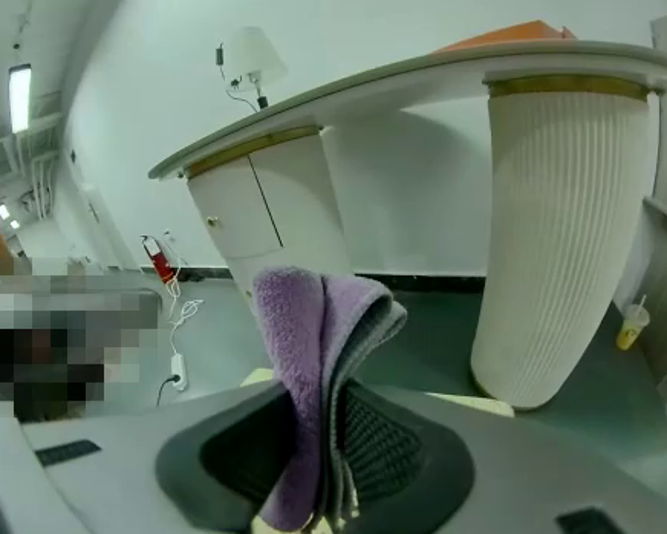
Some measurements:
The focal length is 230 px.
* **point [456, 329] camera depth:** 783 mm.
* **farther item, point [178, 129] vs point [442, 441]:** Point [178, 129].
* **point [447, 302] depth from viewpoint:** 911 mm.
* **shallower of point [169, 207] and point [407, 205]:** Point [407, 205].
